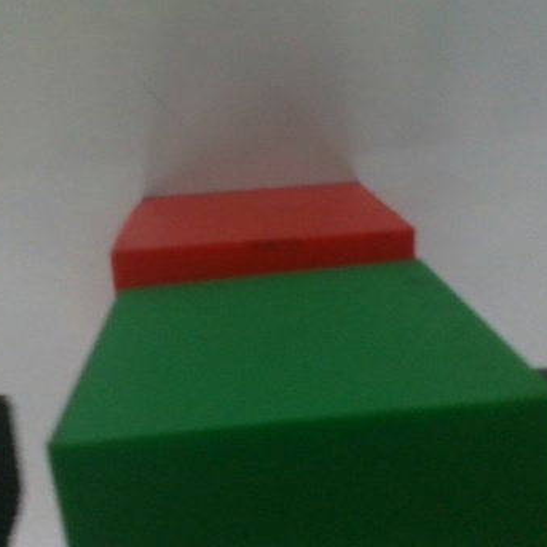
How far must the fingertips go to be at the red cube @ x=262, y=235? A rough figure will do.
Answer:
About 4 cm.
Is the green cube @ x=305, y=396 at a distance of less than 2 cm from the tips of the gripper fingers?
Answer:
No.
